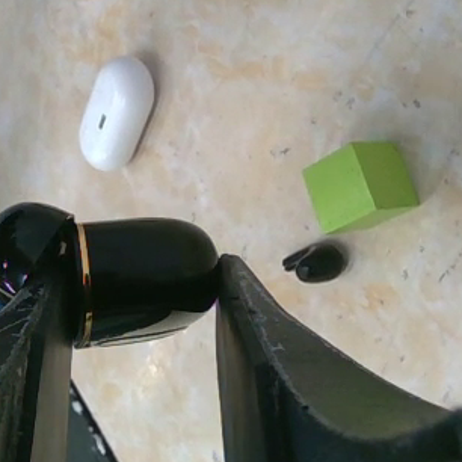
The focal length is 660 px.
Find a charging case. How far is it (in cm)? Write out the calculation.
Pixel: (117, 113)
Opposite edges: (96, 169), (136, 59)
Apparent size = √((136 - 96)² + (169 - 59)²) = 117 px
True size ≈ 6.5 cm
Distance = focal length × true size / apparent size = 660 × 6.5 / 117 = 36.7 cm
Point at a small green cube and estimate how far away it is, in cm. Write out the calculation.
Pixel: (361, 187)
Opposite edges: (313, 204), (406, 167)
Apparent size = √((406 - 313)² + (204 - 167)²) = 100 px
True size ≈ 3.5 cm
Distance = focal length × true size / apparent size = 660 × 3.5 / 100 = 23.1 cm
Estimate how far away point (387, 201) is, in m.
0.217
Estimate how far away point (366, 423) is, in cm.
6.2
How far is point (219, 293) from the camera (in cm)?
13.4
